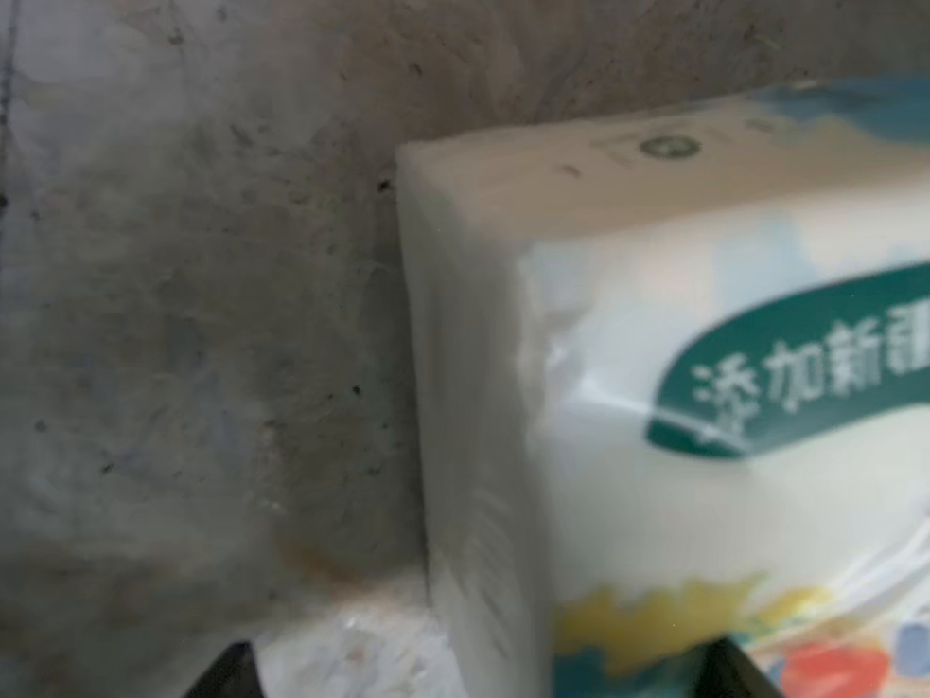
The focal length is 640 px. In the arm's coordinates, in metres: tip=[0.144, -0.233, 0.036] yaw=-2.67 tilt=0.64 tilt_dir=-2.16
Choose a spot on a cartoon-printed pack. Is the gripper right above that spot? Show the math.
Cartoon-printed pack: at (751, 302)
Spot straight below the gripper: (472, 661)
Error right in the picture ≈ 0.019 m
Error up in the picture ≈ 0.053 m
Picture right, in the arm's axes = (cos(yaw), sin(yaw)) = (cos(-2.67), sin(-2.67)) = (-0.891, -0.454)
Picture up, in the arm's axes = (-sin(yaw), cos(yaw)) = (0.454, -0.891)
Move = error right × picture right + error up × picture up = 0.019 × (-0.891, -0.454) + 0.053 × (0.454, -0.891) = (0.007, -0.056) m
Target = tip + move = (0.144, -0.233) + (0.007, -0.056) = (0.151, -0.289) m
Distance to move = √(0.007² + (-0.056)²) = 0.056 m
Lined up (within 0.02 m)? 0.056 ≥ 0.02, so no
